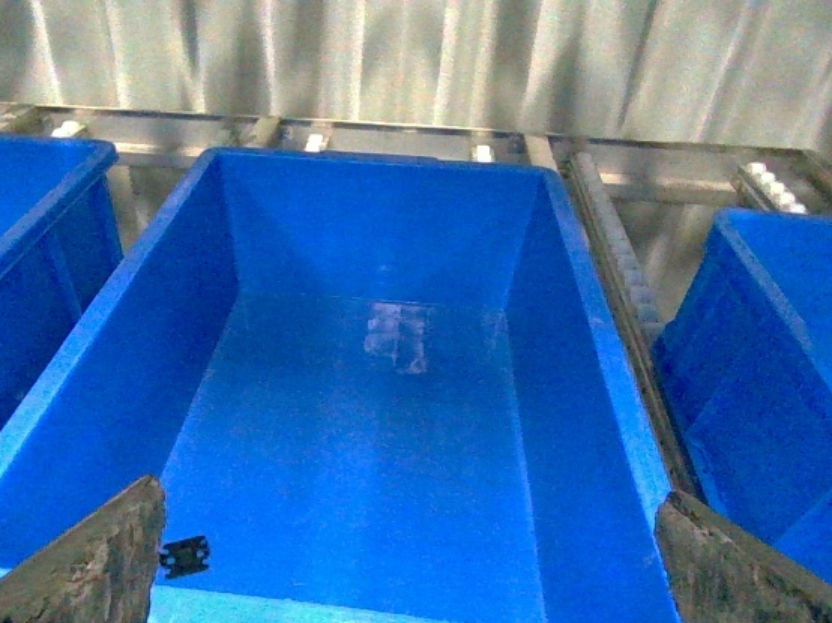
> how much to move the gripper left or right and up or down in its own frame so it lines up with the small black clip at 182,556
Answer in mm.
Move the gripper 133 mm to the left and 273 mm down.
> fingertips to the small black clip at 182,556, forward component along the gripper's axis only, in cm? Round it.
24 cm from the fingertips.
